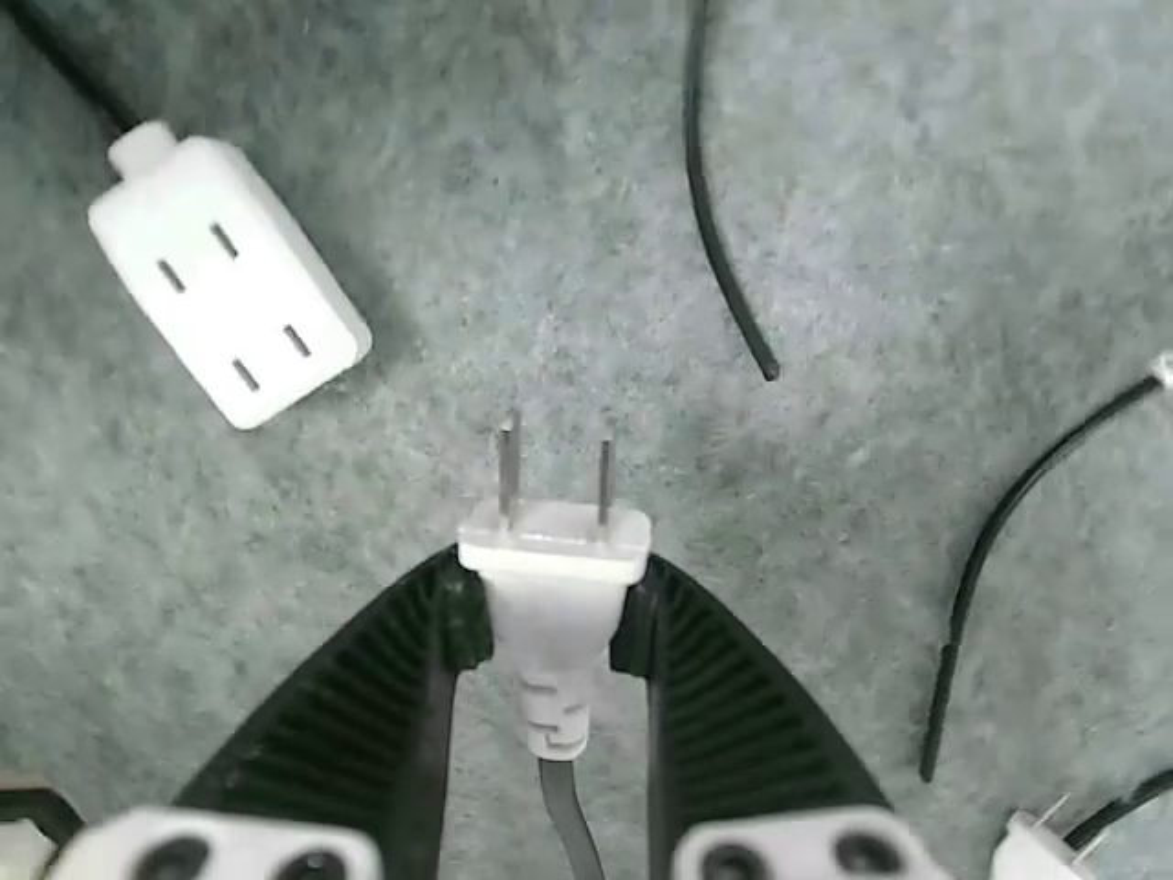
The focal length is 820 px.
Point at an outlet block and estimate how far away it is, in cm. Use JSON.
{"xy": [230, 275], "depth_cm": 15.8}
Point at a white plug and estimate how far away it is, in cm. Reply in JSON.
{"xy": [552, 547], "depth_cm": 12.2}
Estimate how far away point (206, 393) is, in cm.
18.2
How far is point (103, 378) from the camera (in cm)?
17.8
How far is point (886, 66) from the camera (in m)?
0.18
